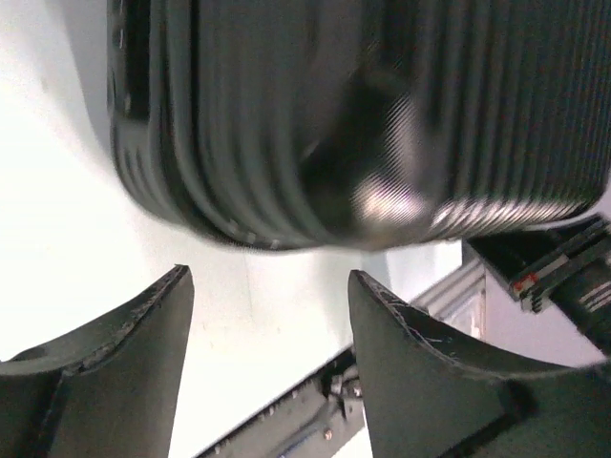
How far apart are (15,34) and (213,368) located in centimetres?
29.0

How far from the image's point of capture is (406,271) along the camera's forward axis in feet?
1.902

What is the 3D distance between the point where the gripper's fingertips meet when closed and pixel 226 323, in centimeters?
23.7

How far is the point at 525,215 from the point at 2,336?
33.9cm

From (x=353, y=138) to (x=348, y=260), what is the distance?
1.146ft

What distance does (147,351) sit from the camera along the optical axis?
92mm

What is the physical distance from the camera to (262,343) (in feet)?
1.319

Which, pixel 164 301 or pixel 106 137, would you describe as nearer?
pixel 164 301

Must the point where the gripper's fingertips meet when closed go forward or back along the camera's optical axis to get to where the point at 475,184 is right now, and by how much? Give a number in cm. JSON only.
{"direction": "forward", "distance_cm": 5.0}

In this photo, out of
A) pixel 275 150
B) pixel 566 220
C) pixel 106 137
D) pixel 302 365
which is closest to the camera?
pixel 275 150

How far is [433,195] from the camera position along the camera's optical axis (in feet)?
0.565

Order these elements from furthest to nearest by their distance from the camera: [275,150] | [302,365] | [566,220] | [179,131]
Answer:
[302,365] → [566,220] → [179,131] → [275,150]

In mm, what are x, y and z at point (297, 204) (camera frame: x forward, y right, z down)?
(158, -3, -9)

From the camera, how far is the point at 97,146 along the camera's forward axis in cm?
27.1

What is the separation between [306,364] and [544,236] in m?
0.267

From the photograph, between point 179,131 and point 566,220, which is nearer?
point 179,131

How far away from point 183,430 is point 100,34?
31.9 centimetres

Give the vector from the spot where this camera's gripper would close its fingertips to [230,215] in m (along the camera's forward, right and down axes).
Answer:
(0.041, -0.021, -0.024)

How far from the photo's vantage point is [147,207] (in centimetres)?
25.8

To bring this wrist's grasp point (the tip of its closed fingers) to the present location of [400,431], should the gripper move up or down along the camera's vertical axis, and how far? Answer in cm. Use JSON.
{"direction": "down", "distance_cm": 2.5}

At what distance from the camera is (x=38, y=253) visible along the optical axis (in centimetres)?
25.2

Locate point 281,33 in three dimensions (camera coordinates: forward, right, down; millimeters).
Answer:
(142, -9, -68)

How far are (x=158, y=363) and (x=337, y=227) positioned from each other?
85 mm

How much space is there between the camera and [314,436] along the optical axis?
0.470 m

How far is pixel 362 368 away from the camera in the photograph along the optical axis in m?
0.125

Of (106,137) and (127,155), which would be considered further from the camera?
(106,137)

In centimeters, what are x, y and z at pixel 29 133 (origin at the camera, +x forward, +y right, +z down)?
(24.1, -17.2, -6.0)
